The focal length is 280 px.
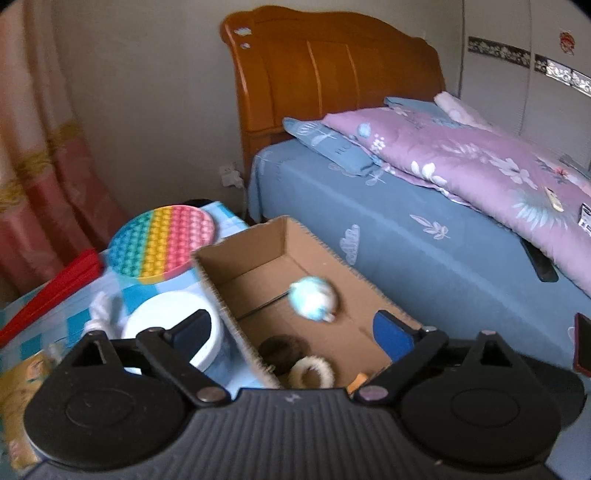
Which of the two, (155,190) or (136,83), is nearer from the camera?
(136,83)

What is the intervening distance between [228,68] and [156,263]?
0.97m

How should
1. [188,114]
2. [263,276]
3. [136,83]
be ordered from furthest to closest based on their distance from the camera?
[188,114] → [136,83] → [263,276]

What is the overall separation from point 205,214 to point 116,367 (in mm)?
440

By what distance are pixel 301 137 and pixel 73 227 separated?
0.86 metres

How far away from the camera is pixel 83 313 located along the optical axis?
315mm

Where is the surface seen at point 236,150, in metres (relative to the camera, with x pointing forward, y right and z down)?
(1.214, -0.262, -0.454)

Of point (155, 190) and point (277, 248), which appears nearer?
point (277, 248)

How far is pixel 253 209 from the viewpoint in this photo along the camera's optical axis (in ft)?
3.87

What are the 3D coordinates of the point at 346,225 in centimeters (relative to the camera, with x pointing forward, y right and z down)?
(77.8, 15.4, -6.3)

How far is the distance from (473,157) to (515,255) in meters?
0.34

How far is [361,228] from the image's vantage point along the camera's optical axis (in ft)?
2.40

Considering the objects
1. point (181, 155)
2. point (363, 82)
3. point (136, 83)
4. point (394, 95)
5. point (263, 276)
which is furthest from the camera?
point (394, 95)

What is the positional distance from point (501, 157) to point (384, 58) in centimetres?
97.6

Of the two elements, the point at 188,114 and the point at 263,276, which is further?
the point at 188,114

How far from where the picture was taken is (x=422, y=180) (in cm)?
77.9

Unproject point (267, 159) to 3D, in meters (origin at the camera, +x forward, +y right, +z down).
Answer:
(1.007, -0.094, -0.335)

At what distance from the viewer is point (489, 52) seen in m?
1.71

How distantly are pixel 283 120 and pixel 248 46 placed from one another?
1.166ft

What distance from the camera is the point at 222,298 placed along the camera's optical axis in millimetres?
335

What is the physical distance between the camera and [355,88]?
3.926 feet

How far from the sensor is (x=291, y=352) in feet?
0.87

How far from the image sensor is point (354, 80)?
3.863ft
